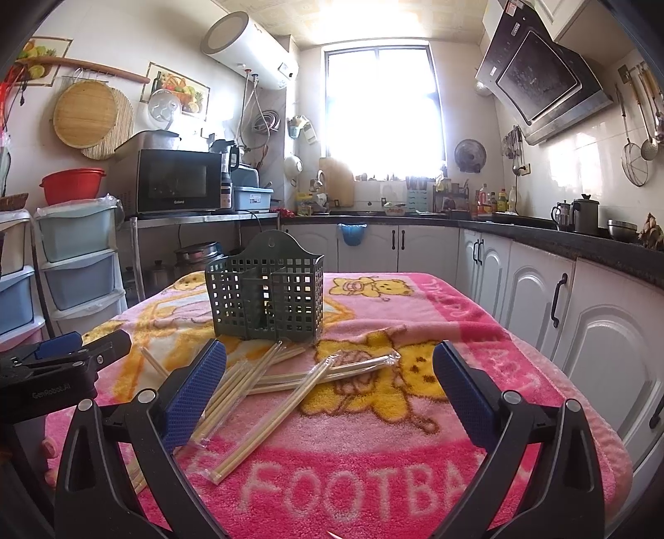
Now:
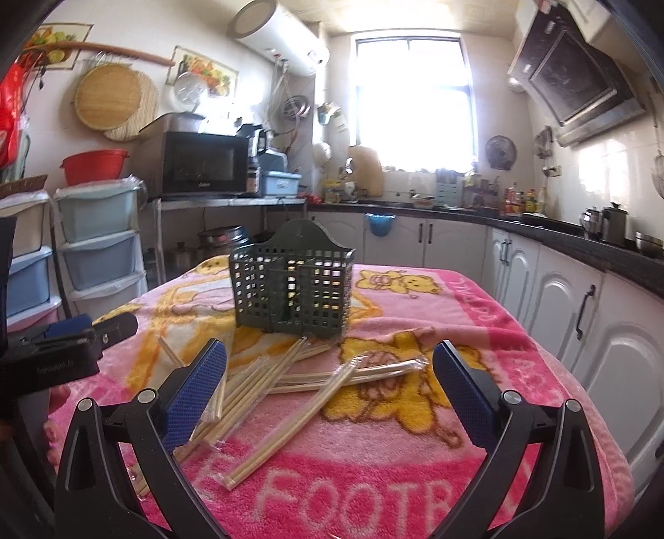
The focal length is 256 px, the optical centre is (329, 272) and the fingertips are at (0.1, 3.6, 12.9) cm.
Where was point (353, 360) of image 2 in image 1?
[328, 359]
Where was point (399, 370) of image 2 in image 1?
[372, 366]
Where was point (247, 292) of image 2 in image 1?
[224, 302]
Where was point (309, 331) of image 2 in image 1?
[284, 336]
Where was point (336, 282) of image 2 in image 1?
[308, 287]
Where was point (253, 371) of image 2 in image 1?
[233, 374]
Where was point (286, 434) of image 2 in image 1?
[266, 429]
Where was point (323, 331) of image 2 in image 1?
[297, 334]
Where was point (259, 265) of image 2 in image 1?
[234, 276]
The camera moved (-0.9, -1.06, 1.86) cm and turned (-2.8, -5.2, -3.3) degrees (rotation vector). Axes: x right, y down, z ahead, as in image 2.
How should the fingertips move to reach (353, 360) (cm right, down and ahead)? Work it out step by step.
In image 1: (328, 359)
Lens distortion: small
Without the rotation = (328, 359) rotated by (2.8, 5.2, 3.3) degrees = (347, 346)
Disparity in y = 346 − 360 = -14 px
Pixels from centre = 346 − 272 = 74 px
Depth = (focal length × move down − pixels from centre × move ahead) / disparity = (256 × (-1.06) − 74 × 1.86) / (-14) = (-271.36 − 137.64) / (-14) = -409 / (-14) = 29.2 cm
Right of the camera ≈ 2.9 cm
Down from the camera ≈ 10.5 cm
From the fingertips = (right, down, depth) − fingertips = (2.9, 10.5, 29.2) − (0.1, 3.6, 12.9) = (2.8, 6.9, 16.3) cm
Would the fingertips close on that exact spot? no
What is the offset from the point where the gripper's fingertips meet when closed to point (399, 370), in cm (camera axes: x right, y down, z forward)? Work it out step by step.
In image 1: (372, 366)
Lens distortion: too large to triangulate
Estimated depth ≈ 27.0 cm
Right of the camera ≈ 8.0 cm
Down from the camera ≈ 11.2 cm
From the fingertips = (right, down, depth) − fingertips = (8.0, 11.2, 27.0) − (0.1, 3.6, 12.9) = (7.9, 7.6, 14.1) cm
Would the fingertips close on that exact spot? no
